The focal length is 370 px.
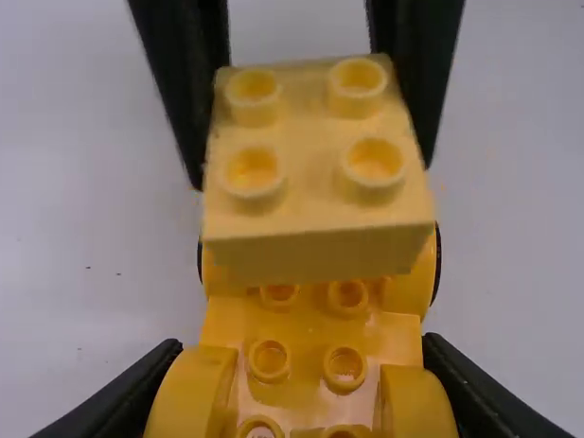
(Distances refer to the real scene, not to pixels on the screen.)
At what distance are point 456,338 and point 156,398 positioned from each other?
0.268 feet

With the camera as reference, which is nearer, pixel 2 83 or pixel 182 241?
pixel 182 241

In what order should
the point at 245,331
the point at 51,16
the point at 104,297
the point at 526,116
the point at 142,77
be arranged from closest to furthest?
the point at 245,331 < the point at 104,297 < the point at 526,116 < the point at 142,77 < the point at 51,16

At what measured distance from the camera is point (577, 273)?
0.374 feet

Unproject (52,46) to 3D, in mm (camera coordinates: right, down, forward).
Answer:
(-124, -89, 192)

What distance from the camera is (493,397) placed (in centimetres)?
6.2

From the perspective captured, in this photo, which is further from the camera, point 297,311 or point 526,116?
point 526,116

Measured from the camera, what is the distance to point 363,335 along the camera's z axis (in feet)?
0.270

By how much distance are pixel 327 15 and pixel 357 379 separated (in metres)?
0.191

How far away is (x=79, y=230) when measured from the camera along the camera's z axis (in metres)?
0.129

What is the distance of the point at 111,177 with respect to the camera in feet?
0.466

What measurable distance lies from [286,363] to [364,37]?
0.171 m

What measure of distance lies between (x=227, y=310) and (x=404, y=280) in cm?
4.2

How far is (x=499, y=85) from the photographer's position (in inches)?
6.49

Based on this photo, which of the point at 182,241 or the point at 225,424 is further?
the point at 182,241

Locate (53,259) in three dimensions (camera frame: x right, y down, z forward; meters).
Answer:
(-0.079, 0.014, 0.123)

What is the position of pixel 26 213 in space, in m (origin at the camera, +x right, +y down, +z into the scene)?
(-0.096, -0.002, 0.134)

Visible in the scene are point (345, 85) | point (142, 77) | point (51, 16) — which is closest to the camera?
point (345, 85)

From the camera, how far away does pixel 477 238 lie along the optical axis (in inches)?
4.80

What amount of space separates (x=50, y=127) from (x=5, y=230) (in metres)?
0.052

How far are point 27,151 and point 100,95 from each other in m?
0.040

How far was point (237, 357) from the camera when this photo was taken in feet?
0.267

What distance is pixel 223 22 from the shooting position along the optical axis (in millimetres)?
83
